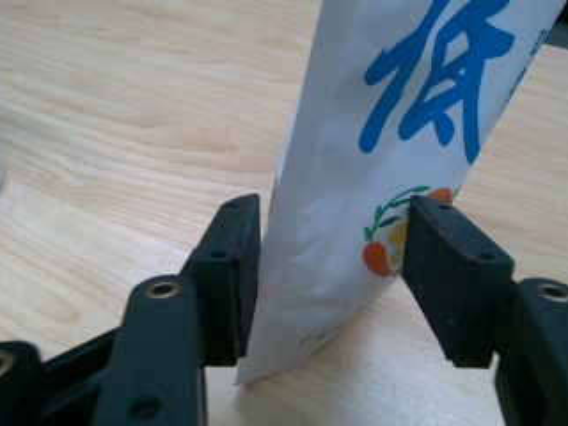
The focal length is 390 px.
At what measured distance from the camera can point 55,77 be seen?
0.284m

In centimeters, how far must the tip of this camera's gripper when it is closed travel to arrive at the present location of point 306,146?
3.9

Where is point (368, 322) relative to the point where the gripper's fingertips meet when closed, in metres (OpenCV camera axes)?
(0.021, 0.039, 0.049)

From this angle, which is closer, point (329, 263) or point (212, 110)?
point (329, 263)

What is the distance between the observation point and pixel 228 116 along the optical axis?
26.3 cm

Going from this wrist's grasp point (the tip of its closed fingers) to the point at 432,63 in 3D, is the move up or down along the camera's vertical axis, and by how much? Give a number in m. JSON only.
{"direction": "up", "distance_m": 0.044}

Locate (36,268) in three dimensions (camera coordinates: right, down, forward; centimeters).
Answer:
(-10.6, 2.4, 17.0)

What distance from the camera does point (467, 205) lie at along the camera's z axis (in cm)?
21.6

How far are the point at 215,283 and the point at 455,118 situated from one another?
81mm

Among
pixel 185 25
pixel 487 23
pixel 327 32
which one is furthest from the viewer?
pixel 185 25

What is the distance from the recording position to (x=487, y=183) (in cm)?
23.1

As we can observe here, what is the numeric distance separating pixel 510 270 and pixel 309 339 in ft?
0.230

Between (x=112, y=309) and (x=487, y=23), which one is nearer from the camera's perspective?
(x=487, y=23)

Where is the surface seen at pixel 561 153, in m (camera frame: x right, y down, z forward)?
(0.196, -0.042, 0.260)

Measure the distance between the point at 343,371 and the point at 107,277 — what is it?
0.348ft

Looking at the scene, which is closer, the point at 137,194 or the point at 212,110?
the point at 137,194

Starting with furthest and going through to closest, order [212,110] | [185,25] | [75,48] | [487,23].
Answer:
[185,25] > [75,48] > [212,110] > [487,23]

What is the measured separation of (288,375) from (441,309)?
3.18 inches

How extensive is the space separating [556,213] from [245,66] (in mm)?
245

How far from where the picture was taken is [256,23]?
0.381 m

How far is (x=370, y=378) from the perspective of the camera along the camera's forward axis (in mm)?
144

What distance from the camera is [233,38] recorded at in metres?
0.353

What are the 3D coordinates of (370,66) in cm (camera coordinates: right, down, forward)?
(1.7, -2.9, 7.4)

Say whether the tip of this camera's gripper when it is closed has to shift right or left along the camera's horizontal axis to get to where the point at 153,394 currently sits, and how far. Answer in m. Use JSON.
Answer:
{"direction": "left", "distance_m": 0.031}

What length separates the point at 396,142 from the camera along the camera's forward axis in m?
0.088

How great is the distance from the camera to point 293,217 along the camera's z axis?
89mm

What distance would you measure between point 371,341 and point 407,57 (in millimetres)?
114
